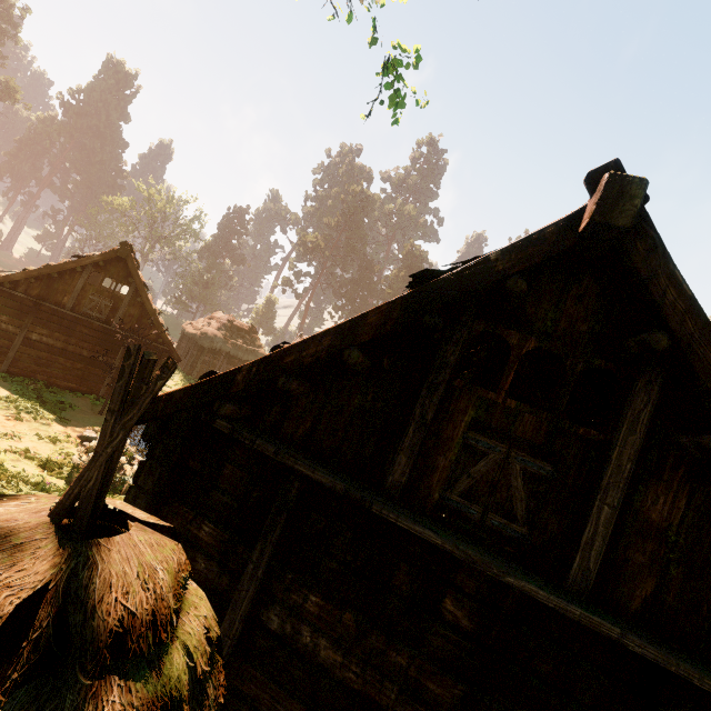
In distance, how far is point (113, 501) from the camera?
2.25 m

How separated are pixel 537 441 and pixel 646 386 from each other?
1248mm

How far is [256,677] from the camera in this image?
4008mm

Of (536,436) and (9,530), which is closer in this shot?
(9,530)

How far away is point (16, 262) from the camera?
62.5 meters

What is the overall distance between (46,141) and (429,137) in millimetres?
73387

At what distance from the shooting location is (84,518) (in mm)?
1801

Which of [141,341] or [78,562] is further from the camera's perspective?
[141,341]

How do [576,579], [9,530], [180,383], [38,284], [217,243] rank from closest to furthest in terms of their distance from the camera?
[9,530], [576,579], [38,284], [180,383], [217,243]

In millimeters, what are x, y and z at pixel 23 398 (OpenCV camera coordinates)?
(-13016, 1679, 13953)

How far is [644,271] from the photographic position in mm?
3580

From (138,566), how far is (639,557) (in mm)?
4526

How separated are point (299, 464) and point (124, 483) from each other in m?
10.7

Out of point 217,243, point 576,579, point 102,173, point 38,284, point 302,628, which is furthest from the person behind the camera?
point 102,173

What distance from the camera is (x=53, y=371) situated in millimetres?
17750

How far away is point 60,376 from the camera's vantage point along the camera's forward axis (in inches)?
706

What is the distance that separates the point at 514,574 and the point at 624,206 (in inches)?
148

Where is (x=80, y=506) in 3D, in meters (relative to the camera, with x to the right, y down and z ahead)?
(-1.39, 0.76, 1.80)

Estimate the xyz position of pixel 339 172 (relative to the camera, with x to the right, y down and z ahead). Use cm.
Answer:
(-361, -4100, 7975)

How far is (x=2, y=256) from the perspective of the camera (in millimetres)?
61344

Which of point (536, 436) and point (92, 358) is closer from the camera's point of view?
point (536, 436)

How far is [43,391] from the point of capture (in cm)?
1636

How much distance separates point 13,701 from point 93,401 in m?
20.5
